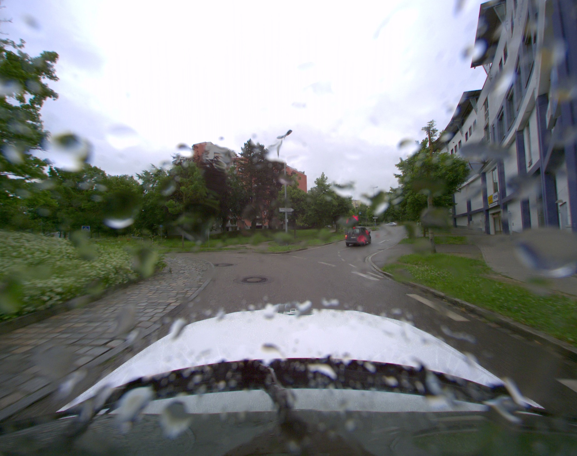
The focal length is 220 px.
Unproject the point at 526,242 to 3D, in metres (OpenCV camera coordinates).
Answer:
(16.89, 1.11, 15.61)

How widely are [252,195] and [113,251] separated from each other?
1305 inches

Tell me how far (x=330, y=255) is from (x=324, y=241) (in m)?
9.61

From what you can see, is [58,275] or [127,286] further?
[127,286]

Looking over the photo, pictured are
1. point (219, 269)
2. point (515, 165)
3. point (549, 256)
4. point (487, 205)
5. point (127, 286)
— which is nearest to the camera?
point (127, 286)

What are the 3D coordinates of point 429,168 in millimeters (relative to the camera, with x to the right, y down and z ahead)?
(6224, -2616, 9771)

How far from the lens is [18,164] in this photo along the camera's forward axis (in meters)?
5.87

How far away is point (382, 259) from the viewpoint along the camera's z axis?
1117cm

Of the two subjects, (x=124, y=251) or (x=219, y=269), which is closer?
(x=219, y=269)

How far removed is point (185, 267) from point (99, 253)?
2.63 metres

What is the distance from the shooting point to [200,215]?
3578 cm

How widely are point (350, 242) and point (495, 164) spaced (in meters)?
20.0

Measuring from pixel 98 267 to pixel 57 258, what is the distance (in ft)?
3.52

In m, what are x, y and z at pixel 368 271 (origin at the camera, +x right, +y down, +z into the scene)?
(2.87, 1.66, 8.20)

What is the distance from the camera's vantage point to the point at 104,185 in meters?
25.2

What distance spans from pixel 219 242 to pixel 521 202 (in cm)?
2998

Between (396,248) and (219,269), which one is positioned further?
(396,248)

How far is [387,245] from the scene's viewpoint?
1942 cm

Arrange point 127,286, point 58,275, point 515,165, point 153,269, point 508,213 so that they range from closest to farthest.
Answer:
point 58,275
point 127,286
point 153,269
point 515,165
point 508,213

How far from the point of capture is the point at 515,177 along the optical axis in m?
18.6

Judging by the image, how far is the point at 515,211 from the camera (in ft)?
62.8

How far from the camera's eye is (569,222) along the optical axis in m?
5.80

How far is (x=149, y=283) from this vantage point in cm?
593
